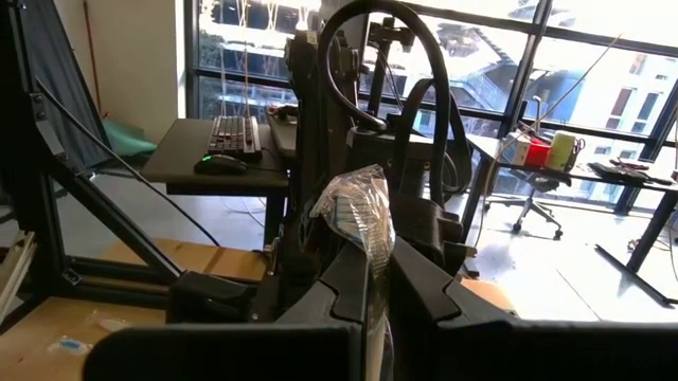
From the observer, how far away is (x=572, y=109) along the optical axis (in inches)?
129.08

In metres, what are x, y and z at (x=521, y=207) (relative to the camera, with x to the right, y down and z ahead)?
(1.708, 0.175, 3.320)

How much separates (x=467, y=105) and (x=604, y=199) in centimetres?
172.5

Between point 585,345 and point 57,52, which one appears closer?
point 585,345

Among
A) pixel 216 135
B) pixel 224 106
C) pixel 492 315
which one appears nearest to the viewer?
pixel 492 315

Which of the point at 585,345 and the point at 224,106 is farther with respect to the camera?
the point at 224,106

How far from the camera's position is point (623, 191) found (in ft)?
11.244

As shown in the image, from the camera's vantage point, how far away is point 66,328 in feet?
1.476

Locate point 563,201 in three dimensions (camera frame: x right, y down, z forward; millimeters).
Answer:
(2228, 120, 3497)

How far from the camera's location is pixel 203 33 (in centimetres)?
315.9

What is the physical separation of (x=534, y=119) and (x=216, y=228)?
2.966 m

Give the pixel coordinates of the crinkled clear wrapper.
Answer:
(359, 216)

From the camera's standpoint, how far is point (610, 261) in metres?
2.694

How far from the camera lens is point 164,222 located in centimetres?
228.4

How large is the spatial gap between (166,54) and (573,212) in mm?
4184

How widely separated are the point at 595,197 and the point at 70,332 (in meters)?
4.198

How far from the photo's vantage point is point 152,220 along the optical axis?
7.506 feet

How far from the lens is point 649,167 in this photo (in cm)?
223.8
